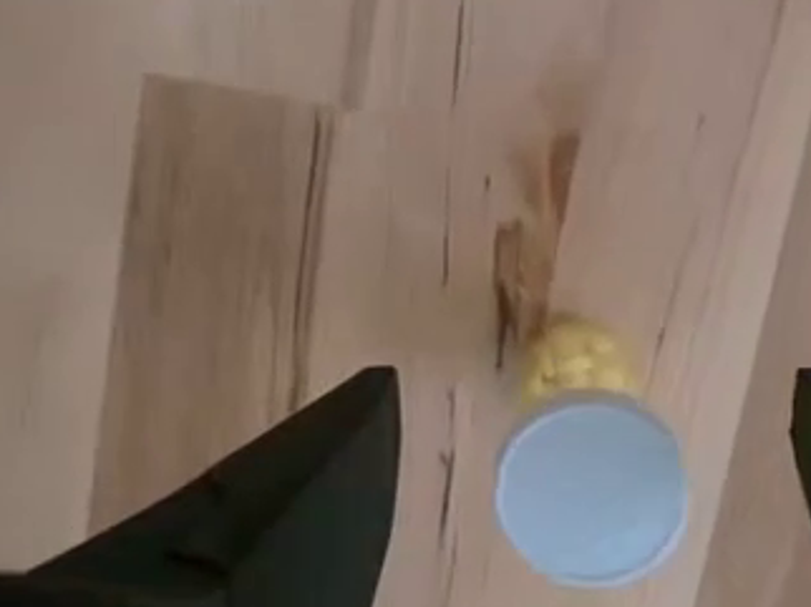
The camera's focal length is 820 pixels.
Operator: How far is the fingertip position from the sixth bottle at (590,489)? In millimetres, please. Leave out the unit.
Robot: 12
